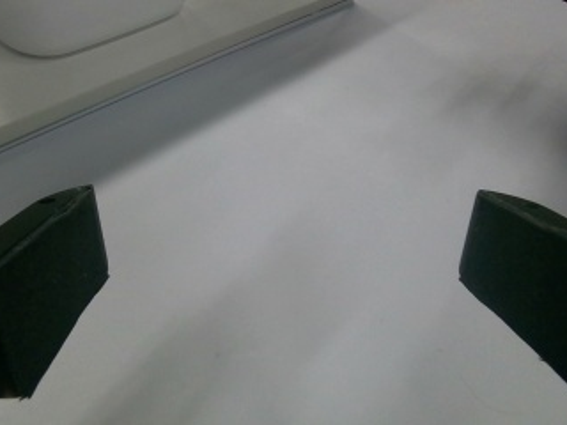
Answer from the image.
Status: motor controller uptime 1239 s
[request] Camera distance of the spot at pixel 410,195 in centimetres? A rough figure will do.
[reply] 21 centimetres.
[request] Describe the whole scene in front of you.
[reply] My two dark gripper fingers come in from the left and right edges, spread apart with nothing between them. Beyond them is a smooth, whitish surface with soft grey shadows across it. At the upper left is part of a pale object with a straight edge and a rounded shape on it.
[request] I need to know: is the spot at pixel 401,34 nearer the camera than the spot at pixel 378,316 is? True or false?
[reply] False.
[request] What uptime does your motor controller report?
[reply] My motor controller reports an uptime of 1239 s.
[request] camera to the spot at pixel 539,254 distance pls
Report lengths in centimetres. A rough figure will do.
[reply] 8 centimetres.
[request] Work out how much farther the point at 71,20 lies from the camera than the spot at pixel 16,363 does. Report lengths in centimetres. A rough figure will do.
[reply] 12 centimetres.
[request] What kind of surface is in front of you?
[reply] A smooth, whitish surface
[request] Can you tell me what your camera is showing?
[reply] I see my two dark gripper fingers over a plain, pale surface, with part of a light-coloured object at the upper left.
